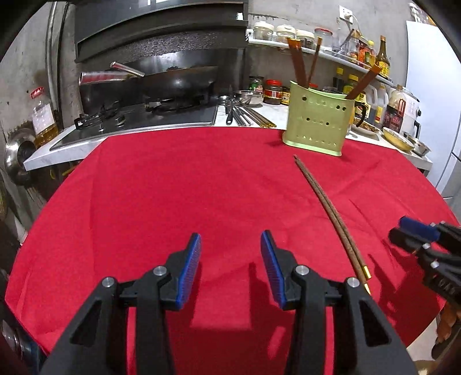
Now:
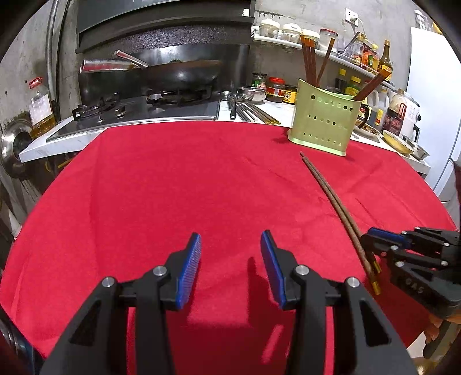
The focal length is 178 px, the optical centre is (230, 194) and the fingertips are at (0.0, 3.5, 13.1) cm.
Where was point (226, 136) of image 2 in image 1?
[222, 142]
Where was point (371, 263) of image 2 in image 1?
[361, 265]
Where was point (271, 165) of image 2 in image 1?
[265, 168]
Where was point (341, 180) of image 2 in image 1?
[334, 181]
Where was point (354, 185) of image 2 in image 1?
[348, 185]
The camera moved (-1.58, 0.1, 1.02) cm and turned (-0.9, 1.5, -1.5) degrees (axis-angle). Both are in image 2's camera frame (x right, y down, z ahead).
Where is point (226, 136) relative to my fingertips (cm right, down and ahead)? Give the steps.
In image 1: (222, 142)
Lens distortion: small
Corrected for the turn = (222, 142) rotated by (0.9, -1.5, 1.5) degrees = (219, 139)
Parallax in x = 219 - 226 = -7 px, too small to triangulate
Depth by eye ≈ 33.8 cm
Right of the camera ≈ -0.6 cm
Down from the camera ≈ -11.3 cm
Offset = (right, down, depth) - fingertips = (-0.6, -11.3, 33.8) - (0.0, 3.5, 13.1) = (-0.6, -14.8, 20.7) cm
Would closing now pinch that exact spot? no
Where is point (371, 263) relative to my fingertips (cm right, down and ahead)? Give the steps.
In image 1: (361, 265)
Lens distortion: too large to triangulate
Depth by eye ≈ 13.7 cm
Right of the camera ≈ 15.4 cm
Down from the camera ≈ 7.5 cm
Offset = (right, down, depth) - fingertips = (15.4, 7.5, 13.7) - (0.0, 3.5, 13.1) = (15.4, 4.0, 0.6) cm
Would closing now pinch that exact spot? no
